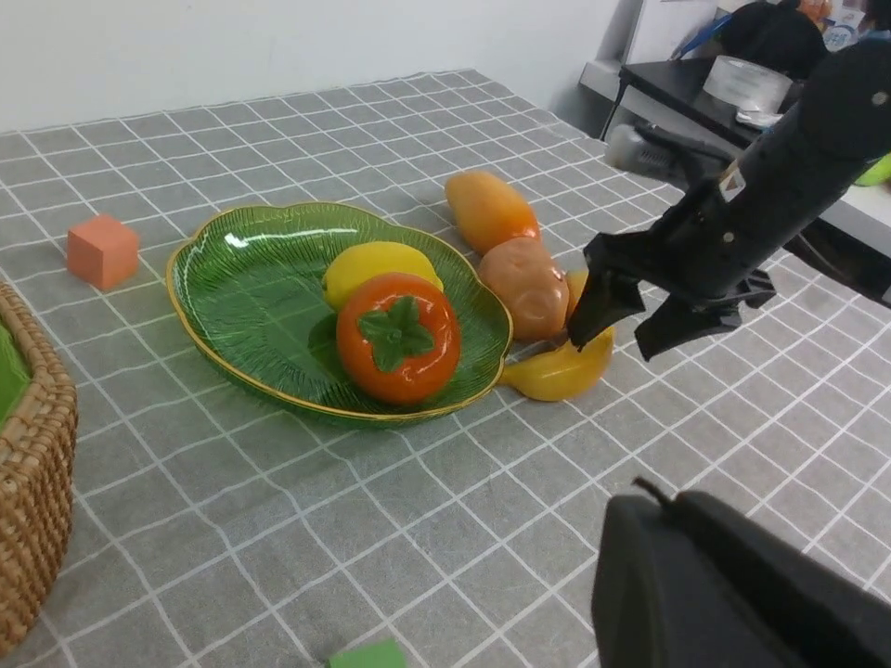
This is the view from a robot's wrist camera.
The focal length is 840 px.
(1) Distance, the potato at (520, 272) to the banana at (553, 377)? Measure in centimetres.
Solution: Somewhere around 9.4 cm.
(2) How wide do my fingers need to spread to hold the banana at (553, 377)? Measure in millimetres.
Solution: It's about 39 mm across.
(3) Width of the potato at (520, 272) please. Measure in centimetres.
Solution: Best guess: 5.2 cm.
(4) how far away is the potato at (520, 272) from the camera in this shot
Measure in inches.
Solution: The depth is 26.2 in.
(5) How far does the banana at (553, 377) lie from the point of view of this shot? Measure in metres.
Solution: Close to 0.622 m.
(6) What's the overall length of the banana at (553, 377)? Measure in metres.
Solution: 0.076 m, roughly.
